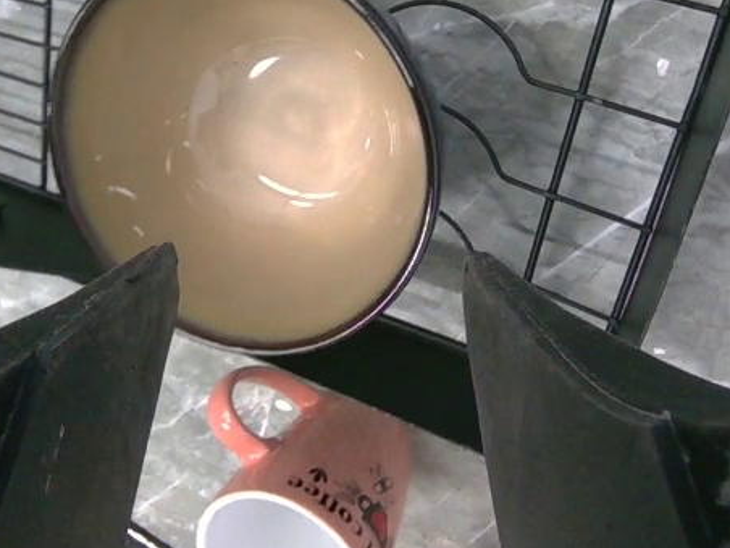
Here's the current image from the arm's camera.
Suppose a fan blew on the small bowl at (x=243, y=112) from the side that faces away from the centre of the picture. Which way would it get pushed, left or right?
right
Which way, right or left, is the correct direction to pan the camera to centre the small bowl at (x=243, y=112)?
left
